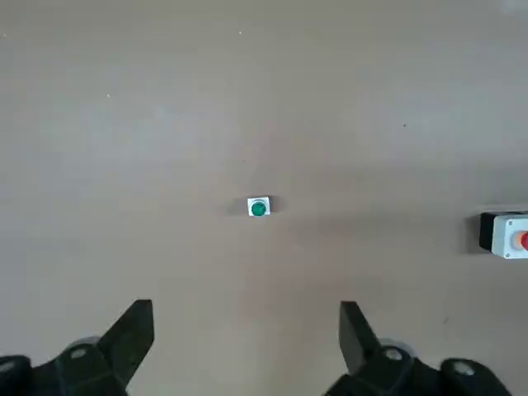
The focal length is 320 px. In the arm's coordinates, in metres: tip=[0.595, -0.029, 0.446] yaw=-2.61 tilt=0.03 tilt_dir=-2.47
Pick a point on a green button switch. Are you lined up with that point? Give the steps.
Green button switch: pixel (258, 206)
Where the gripper would land: (258, 204)
Offset right in the picture ≈ 0.000 m
Offset up in the picture ≈ -0.004 m
Picture right, in the arm's axes = (cos(yaw), sin(yaw)) = (cos(-2.61), sin(-2.61)) = (-0.862, -0.507)
Picture up, in the arm's axes = (-sin(yaw), cos(yaw)) = (0.507, -0.862)
Move = offset right * picture right + offset up * picture up = 0.000 * (-0.862, -0.507) + (-0.004) * (0.507, -0.862) = (-0.002, 0.003) m
Goal = tip + move = (0.595, -0.029) + (-0.002, 0.003) = (0.593, -0.026) m
Length of the move = sqrt((-0.002)^2 + 0.003^2) = 0.004 m
Lined up (within 0.02 m)? 0.004 < 0.02, so yes
